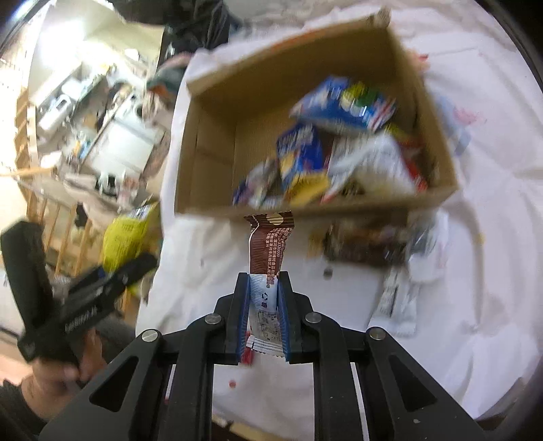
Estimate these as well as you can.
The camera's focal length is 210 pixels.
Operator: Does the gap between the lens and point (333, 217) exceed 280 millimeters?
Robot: No
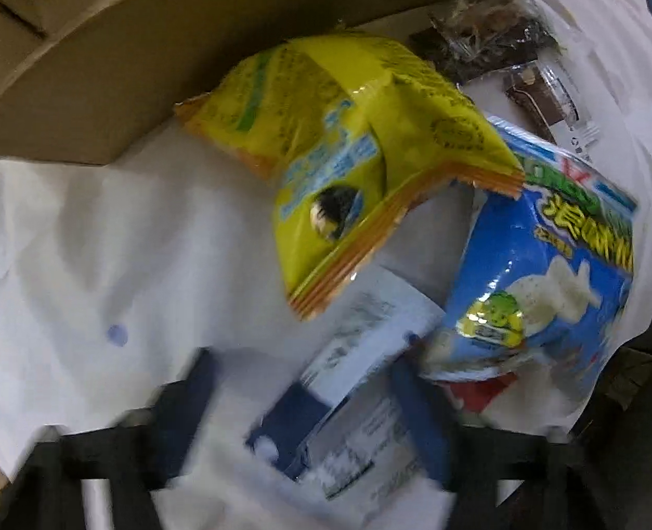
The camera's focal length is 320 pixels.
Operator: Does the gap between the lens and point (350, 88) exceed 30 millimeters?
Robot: Yes
